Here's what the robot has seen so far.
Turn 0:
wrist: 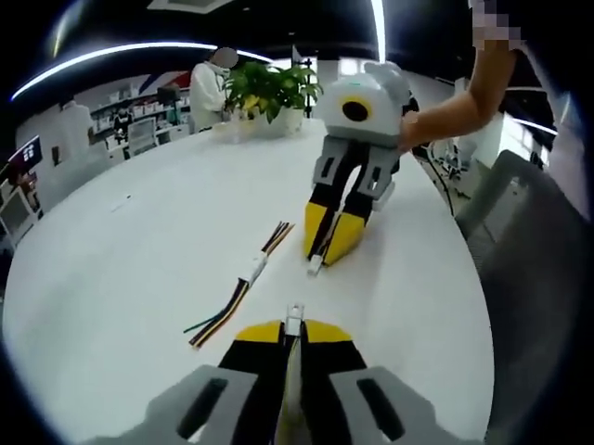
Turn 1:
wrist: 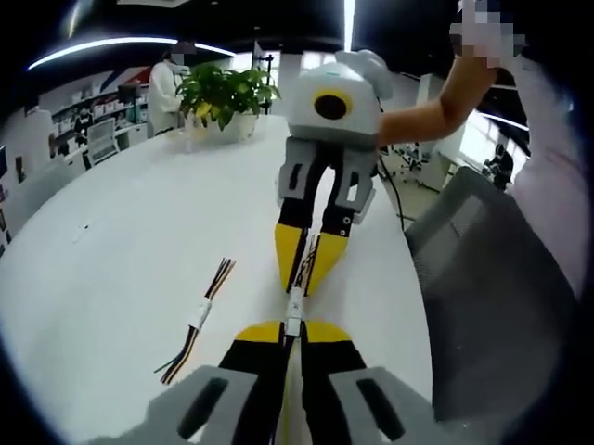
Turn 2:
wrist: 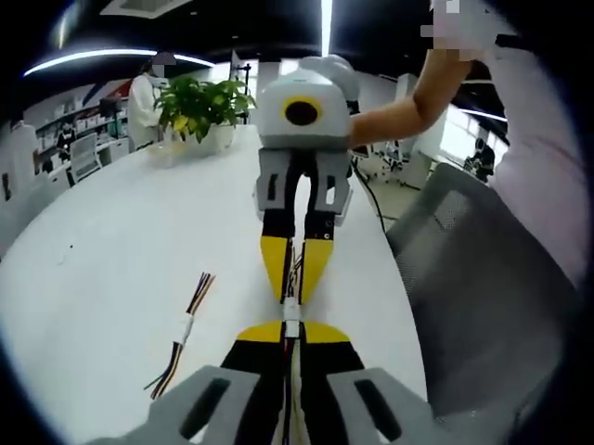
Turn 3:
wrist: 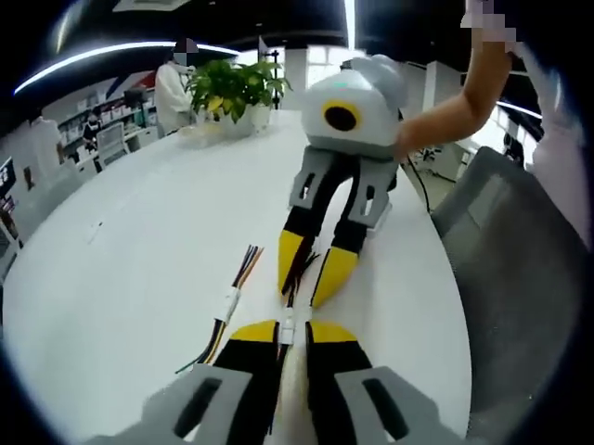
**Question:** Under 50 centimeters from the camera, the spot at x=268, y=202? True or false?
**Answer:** True

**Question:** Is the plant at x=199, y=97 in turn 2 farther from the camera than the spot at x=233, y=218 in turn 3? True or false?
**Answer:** True

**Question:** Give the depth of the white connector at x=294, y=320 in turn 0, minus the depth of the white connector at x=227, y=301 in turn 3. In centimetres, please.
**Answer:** -3.9 centimeters

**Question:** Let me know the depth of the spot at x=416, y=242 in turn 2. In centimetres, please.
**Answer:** Approximately 26.8 centimeters

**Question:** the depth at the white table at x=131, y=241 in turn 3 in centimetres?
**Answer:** Approximately 21.5 centimeters

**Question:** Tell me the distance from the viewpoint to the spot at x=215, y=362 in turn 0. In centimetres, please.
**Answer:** Approximately 9.9 centimeters

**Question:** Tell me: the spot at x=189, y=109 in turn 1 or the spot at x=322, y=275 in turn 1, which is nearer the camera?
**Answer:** The spot at x=322, y=275 in turn 1

